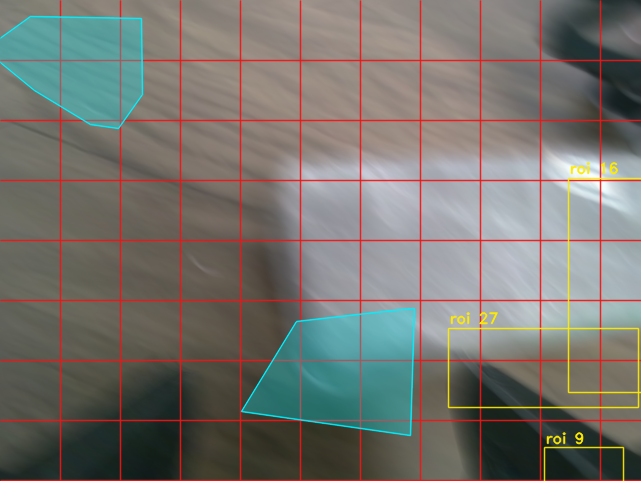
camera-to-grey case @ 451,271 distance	0.12 meters
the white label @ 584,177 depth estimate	0.15 meters
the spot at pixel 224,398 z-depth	0.12 meters
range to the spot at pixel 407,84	0.21 meters
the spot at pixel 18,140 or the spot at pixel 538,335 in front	the spot at pixel 538,335
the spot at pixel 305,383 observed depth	0.13 meters
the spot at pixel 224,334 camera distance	0.13 meters
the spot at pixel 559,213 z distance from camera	0.14 meters
